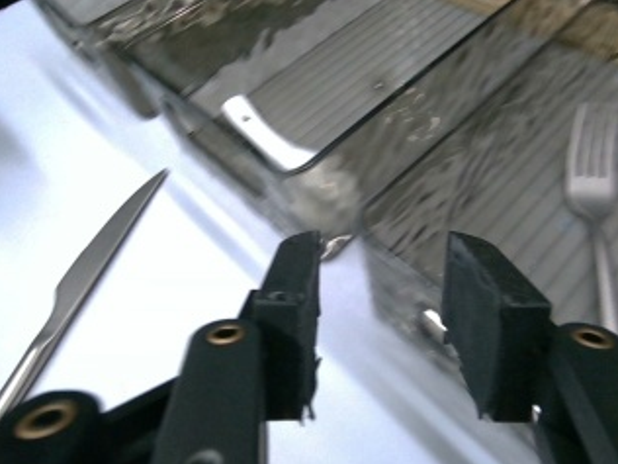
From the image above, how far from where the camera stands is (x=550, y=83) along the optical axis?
22.3 centimetres

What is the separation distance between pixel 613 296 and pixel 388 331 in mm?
108

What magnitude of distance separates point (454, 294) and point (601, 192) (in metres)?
0.179

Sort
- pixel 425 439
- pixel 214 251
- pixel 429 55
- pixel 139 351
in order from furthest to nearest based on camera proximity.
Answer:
1. pixel 429 55
2. pixel 214 251
3. pixel 139 351
4. pixel 425 439

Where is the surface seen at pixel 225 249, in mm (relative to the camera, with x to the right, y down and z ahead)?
(-47, 10, 249)

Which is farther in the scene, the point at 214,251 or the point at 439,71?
the point at 214,251

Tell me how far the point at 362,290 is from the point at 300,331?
14.9 cm

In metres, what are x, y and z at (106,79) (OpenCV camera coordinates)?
(-0.151, -0.114, 0.328)

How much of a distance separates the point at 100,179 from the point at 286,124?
133mm

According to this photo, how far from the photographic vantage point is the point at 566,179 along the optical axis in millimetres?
228

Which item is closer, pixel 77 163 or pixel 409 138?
pixel 409 138

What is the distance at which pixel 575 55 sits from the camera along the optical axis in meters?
0.245

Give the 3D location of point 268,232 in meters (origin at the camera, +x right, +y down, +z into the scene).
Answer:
(-0.023, 0.000, 0.249)

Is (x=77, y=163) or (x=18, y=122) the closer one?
(x=77, y=163)

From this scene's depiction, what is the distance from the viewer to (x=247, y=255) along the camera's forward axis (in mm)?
244

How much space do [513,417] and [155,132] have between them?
0.302 m

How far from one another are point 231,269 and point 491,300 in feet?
0.602

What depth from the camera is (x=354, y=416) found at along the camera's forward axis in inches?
7.39

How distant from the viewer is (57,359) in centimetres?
23.3

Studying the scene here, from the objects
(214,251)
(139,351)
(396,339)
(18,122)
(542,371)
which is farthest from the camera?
(18,122)

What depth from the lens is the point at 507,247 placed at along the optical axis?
0.704 feet

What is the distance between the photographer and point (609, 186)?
8.60 inches

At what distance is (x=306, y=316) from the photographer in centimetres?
7.6
